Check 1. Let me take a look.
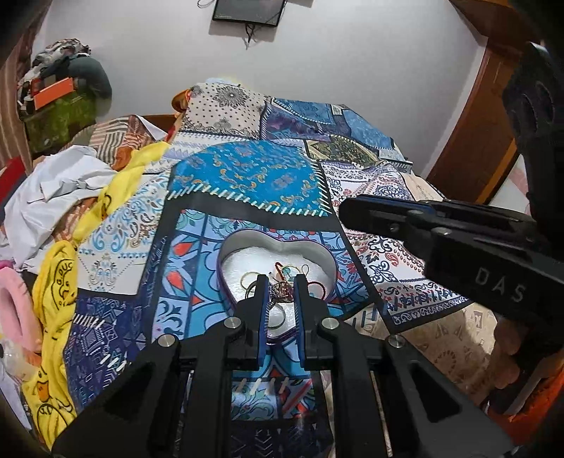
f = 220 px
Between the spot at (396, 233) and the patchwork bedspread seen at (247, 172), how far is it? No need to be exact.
approx 248 mm
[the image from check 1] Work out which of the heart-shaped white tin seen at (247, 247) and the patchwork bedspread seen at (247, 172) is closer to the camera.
Closer: the heart-shaped white tin
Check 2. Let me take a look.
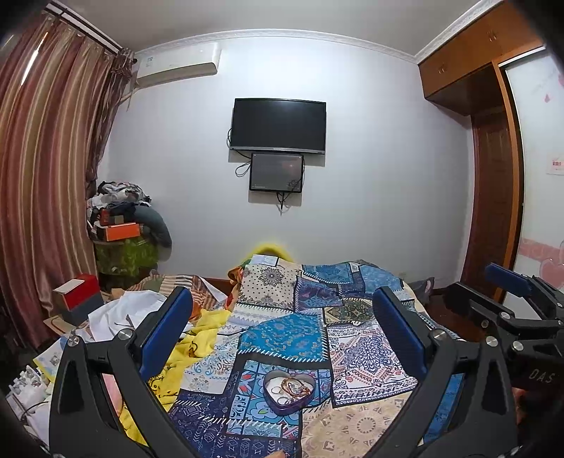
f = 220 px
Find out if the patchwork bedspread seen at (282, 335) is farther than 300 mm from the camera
Yes
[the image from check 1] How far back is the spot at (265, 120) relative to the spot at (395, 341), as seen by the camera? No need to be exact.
By about 521 mm.
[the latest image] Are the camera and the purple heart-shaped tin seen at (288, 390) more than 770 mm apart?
No
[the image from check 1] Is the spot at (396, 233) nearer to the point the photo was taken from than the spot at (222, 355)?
No
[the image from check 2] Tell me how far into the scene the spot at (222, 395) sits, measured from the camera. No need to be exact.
The depth is 320 mm.
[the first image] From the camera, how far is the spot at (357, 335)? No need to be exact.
Maybe 70 mm.
